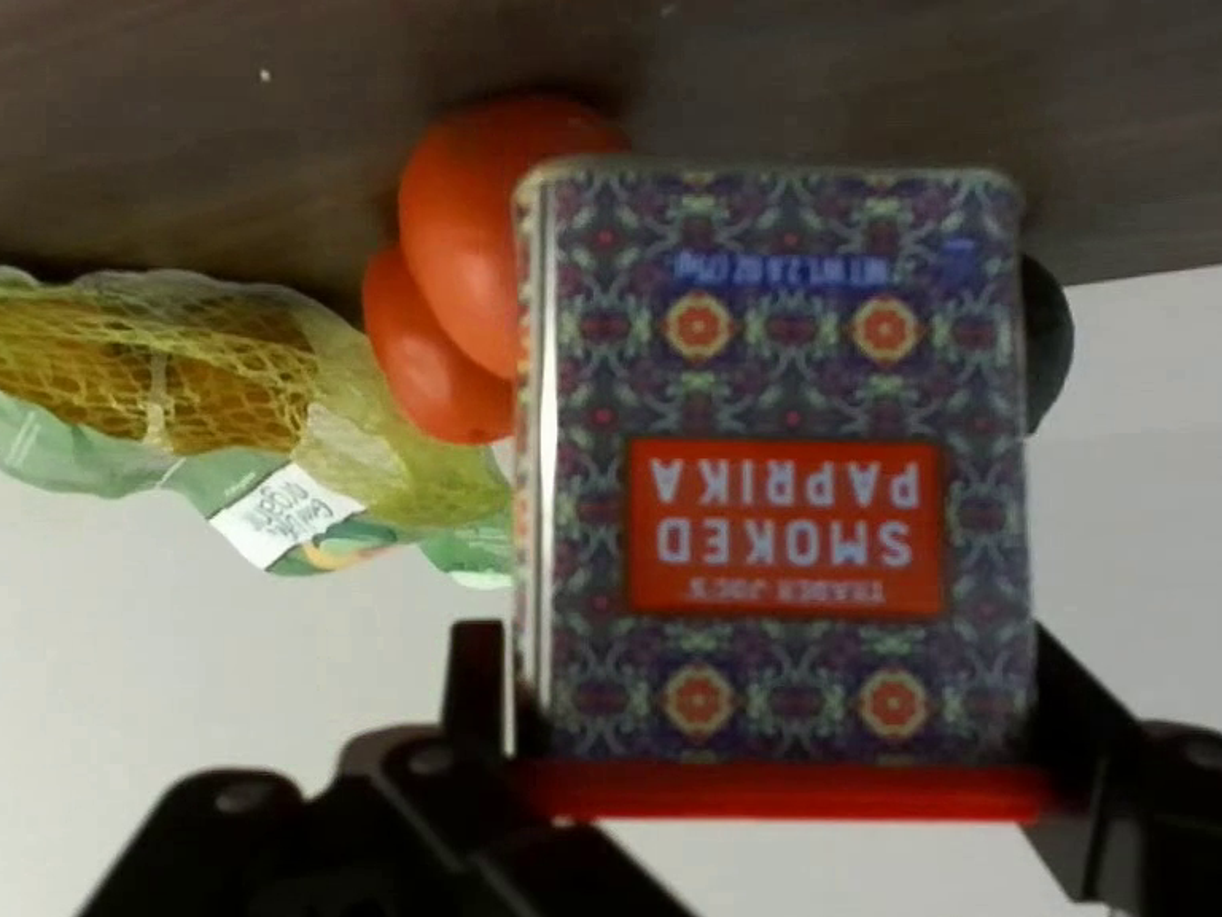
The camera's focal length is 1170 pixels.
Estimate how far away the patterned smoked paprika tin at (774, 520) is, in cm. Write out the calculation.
Physical span ≈ 7.1 cm
Opposite edges: (774, 169), (774, 763)
Span in the image = 763 - 169 = 594 px
Depth = focal length * physical span / span in the image = 1170 * 7.1 / 594 = 14.0 cm
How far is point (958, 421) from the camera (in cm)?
13.9
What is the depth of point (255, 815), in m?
0.111
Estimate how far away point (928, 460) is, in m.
0.139
